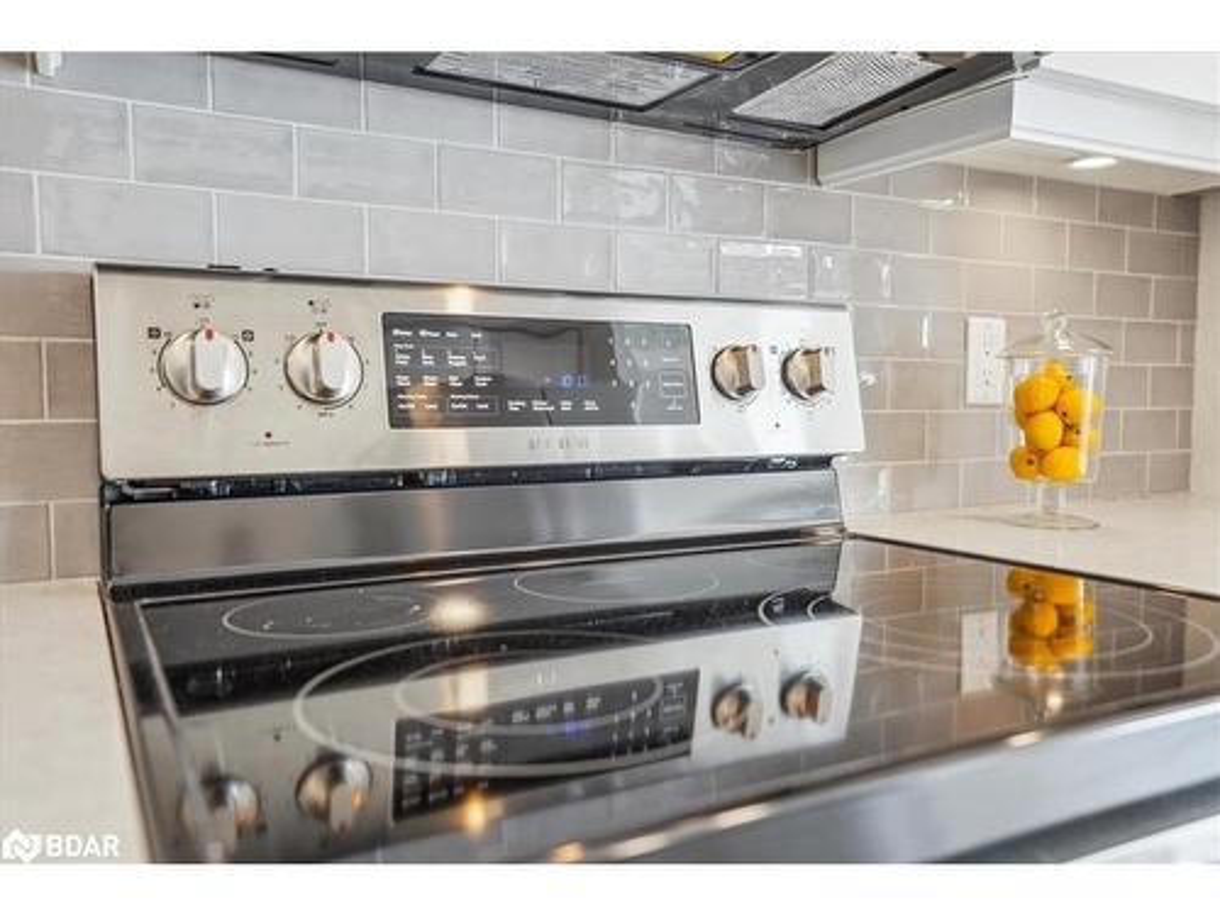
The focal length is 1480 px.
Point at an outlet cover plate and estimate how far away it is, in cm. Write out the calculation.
Pixel: (984, 362)
Edge pixels: (984, 406), (986, 318)
Size in the image = sqrt((986 - 984)**2 + (406 - 318)**2) = 88 px
Physical size ~ 10.6 cm
Distance = focal length * physical size / size in the image = 1480 * 10.6 / 88 = 178.3 cm
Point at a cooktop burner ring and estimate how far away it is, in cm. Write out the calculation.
Pixel: (445, 723)
Edge pixels: (294, 713), (669, 752)
Size in the image = sqrt((669 - 294)**2 + (752 - 713)**2) = 377 px
Physical size ~ 22.2 cm
Distance = focal length * physical size / size in the image = 1480 * 22.2 / 377 = 87.2 cm
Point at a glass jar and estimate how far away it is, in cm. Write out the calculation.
Pixel: (1055, 418)
Edge pixels: (1052, 528), (1060, 313)
Size in the image = sqrt((1060 - 1052)**2 + (528 - 313)**2) = 215 px
Physical size ~ 23.9 cm
Distance = focal length * physical size / size in the image = 1480 * 23.9 / 215 = 164.5 cm
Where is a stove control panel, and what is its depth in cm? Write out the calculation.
Pixel: (455, 376)
Edge pixels: (103, 369), (857, 391)
Size in the image = sqrt((857 - 103)**2 + (391 - 369)**2) = 754 px
Physical size ~ 67.5 cm
Distance = focal length * physical size / size in the image = 1480 * 67.5 / 754 = 132.5 cm
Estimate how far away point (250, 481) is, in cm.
126.7
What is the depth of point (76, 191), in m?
1.290
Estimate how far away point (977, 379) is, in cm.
177.7
